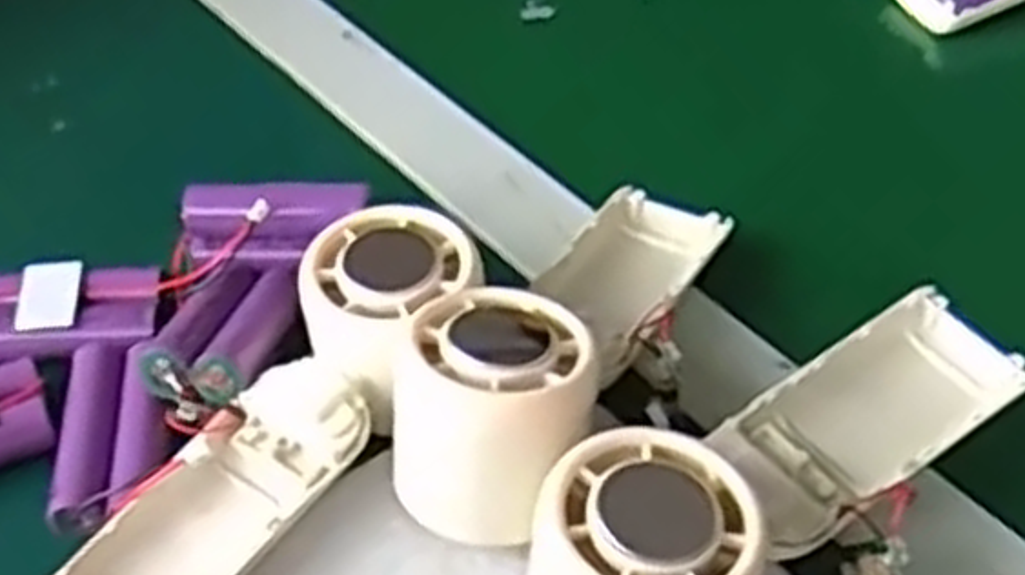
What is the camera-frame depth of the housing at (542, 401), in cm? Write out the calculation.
Edges: (634, 189), (414, 522)
True size across the line of sight ≈ 12.6 cm
Apparent size = √((634 - 414)² + (522 - 189)²) = 399 px
Focal length ≈ 1360 px
Depth = focal length × true size / apparent size = 1360 × 12.6 / 399 = 42.9 cm
